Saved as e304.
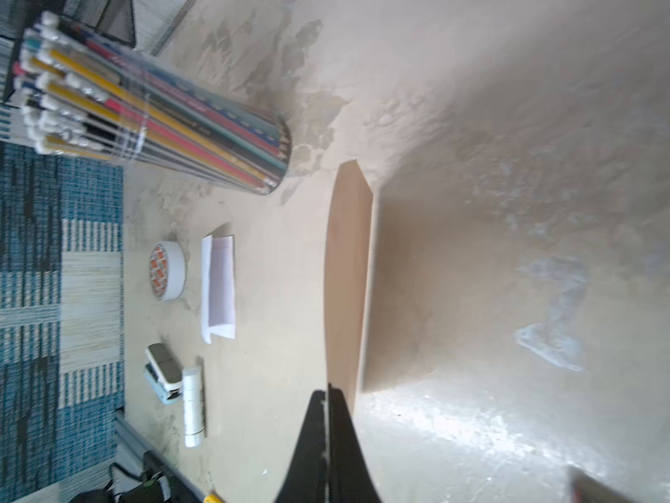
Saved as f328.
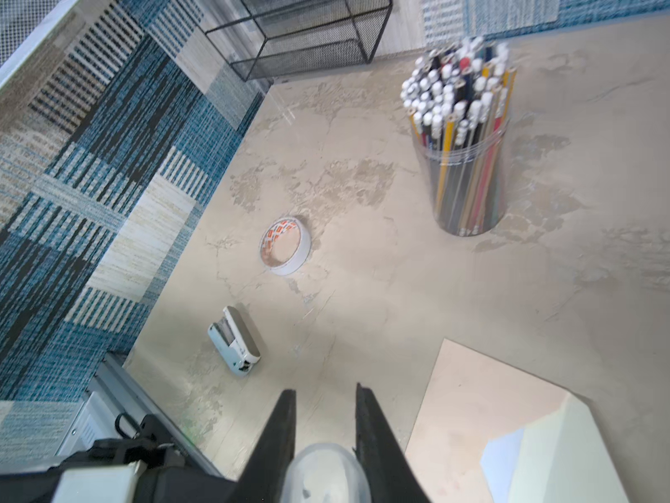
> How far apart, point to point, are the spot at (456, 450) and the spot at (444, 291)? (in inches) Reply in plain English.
Straight line: 6.0in.
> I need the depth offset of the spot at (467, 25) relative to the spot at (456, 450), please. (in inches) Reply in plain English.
Approximately 8.0in.
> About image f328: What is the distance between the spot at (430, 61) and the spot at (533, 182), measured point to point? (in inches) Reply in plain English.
The distance is about 8.2in.
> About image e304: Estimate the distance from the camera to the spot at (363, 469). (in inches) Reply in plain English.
The depth is 2.5in.
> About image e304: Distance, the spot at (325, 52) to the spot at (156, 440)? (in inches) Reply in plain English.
Straight line: 25.5in.
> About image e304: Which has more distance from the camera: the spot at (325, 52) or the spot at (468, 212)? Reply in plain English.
That would be the spot at (325, 52).
